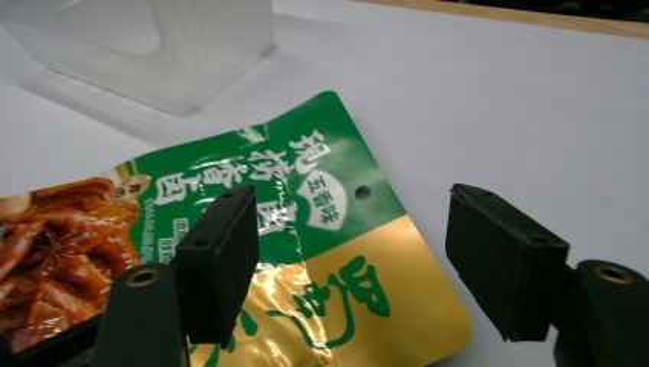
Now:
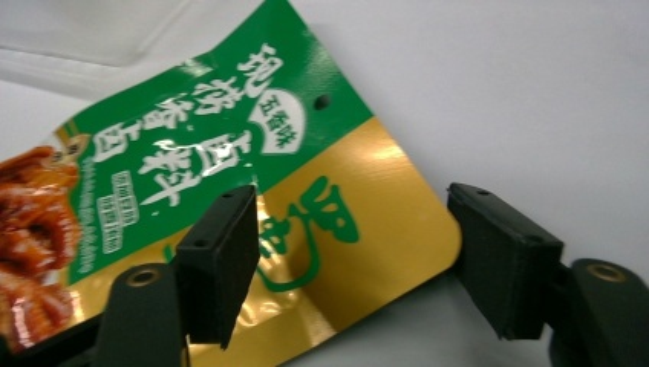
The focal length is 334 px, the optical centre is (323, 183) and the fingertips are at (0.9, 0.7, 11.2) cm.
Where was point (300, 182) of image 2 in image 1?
[341, 257]
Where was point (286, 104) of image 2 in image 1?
[331, 187]
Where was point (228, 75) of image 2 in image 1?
[280, 149]
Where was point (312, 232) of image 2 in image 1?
[349, 302]
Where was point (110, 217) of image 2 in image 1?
[169, 258]
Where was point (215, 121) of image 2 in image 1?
[266, 188]
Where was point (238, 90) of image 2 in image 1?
[287, 164]
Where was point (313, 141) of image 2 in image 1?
[353, 224]
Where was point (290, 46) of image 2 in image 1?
[336, 137]
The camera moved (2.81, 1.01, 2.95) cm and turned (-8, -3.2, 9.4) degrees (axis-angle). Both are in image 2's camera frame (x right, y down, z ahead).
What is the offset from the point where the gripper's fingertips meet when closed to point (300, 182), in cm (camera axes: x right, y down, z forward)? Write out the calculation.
In image 1: (341, 257)
Lens distortion: small
With the camera's turn undone = (341, 257) rotated by (8, 3.2, -9.4) degrees = (367, 204)
Parallax in x = 367 - 300 = 67 px
Pixels from centre = 367 - 323 = 44 px
Depth = (focal length × move right - pixels from centre × move ahead) / parallax = (334 × 2.81 - 44 × 2.95) / 67 = (938.54 - 129.8) / 67 = 808.74 / 67 = 12.1 cm
Right of the camera = (x - centre x) × depth / focal length = (300 - 323) × 12.1 / 334 = -0.8 cm
Down from the camera = (y - centre y) × depth / focal length = (182 - 183) × 12.1 / 334 = 0.0 cm
Offset = (right, down, depth) - fingertips = (-0.8, 0.0, 12.1) - (0.9, 0.7, 11.2) = (-1.7, -0.7, 0.9) cm
If I closed now, would that point be between the fingertips? maybe
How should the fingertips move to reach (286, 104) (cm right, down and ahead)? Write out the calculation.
In image 1: (331, 187)
Lens distortion: small
With the camera's turn undone = (331, 187) rotated by (8, 3.2, -9.4) degrees = (347, 137)
Parallax in x = 347 - 286 = 61 px
Pixels from centre = 347 - 323 = 24 px
Depth = (focal length × move right - pixels from centre × move ahead) / parallax = (334 × 2.81 - 24 × 2.95) / 61 = (938.54 - 70.8) / 61 = 867.74 / 61 = 14.2 cm
Right of the camera = (x - centre x) × depth / focal length = (286 - 323) × 14.2 / 334 = -1.6 cm
Down from the camera = (y - centre y) × depth / focal length = (104 - 183) × 14.2 / 334 = -3.4 cm
Offset = (right, down, depth) - fingertips = (-1.6, -3.4, 14.2) - (0.9, 0.7, 11.2) = (-2.5, -4.1, 3.0) cm
If I closed now, would that point be between the fingertips? no
